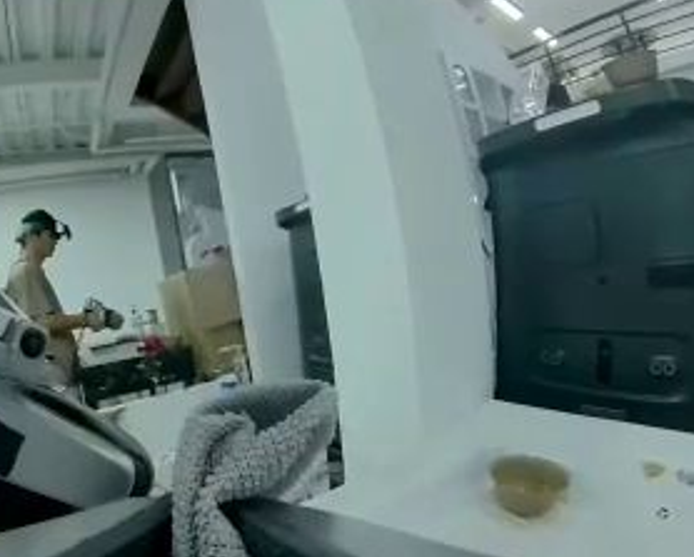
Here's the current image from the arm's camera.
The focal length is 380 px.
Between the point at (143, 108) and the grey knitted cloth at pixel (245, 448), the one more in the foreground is the grey knitted cloth at pixel (245, 448).
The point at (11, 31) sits 4.8 feet from the camera.
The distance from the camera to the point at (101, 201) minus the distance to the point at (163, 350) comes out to 4.6 feet.
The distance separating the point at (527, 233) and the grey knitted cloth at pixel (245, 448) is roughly 2.9 feet.
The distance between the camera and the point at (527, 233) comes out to 2.8 feet.
